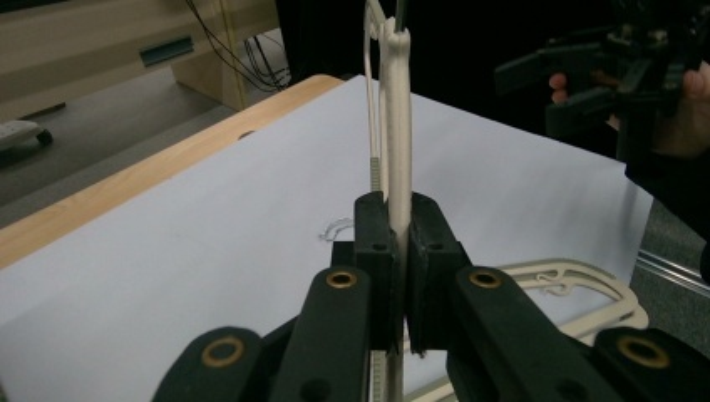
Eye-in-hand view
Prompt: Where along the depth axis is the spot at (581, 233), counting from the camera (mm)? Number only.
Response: 396

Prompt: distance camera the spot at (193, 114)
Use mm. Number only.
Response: 1763

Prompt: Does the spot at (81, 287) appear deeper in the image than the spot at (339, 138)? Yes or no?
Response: No

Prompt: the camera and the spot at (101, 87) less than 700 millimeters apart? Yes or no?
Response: No

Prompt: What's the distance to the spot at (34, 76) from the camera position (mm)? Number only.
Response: 1123

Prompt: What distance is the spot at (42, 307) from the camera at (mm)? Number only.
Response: 330

